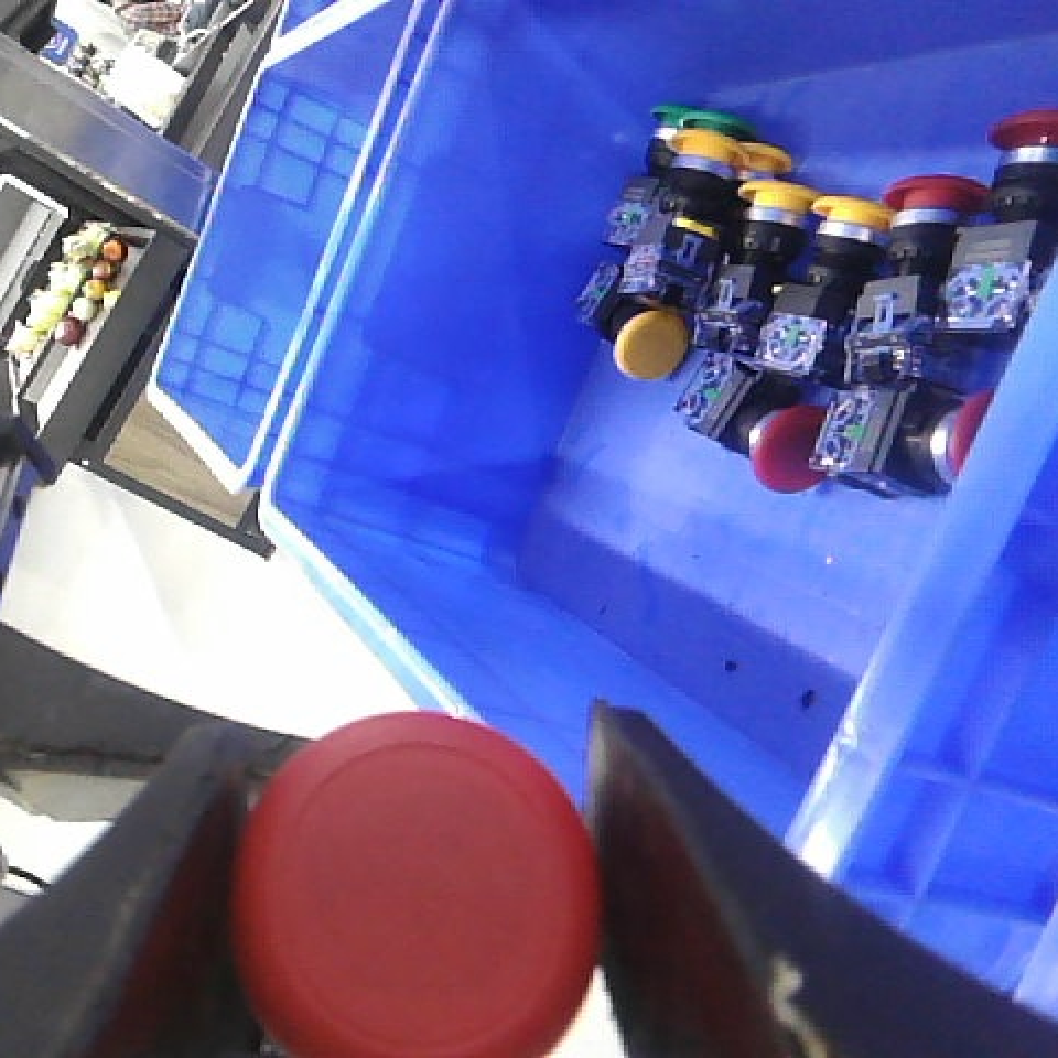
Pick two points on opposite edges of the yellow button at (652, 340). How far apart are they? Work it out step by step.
True span ≈ 3.5 cm
Edge pixels: (652, 311), (652, 380)
Span in the image = 380 - 311 = 69 px
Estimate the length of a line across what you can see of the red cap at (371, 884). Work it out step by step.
True span ≈ 3.3 cm
Edge pixels: (236, 884), (598, 884)
Span in the image = 598 - 236 = 362 px
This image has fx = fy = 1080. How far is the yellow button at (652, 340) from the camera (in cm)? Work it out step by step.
Depth = focal length * true span / span in the image = 1080 * 3.5 / 69 = 54.8 cm
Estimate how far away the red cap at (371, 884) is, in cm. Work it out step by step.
Depth = focal length * true span / span in the image = 1080 * 3.3 / 362 = 9.8 cm
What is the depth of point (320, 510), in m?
0.595
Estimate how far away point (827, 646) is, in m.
0.423
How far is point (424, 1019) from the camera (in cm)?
9.2
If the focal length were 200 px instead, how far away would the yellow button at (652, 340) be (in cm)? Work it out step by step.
Depth = focal length * true span / span in the image = 200 * 3.5 / 69 = 10.1 cm
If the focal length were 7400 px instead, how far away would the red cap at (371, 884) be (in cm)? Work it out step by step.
Depth = focal length * true span / span in the image = 7400 * 3.3 / 362 = 67.5 cm
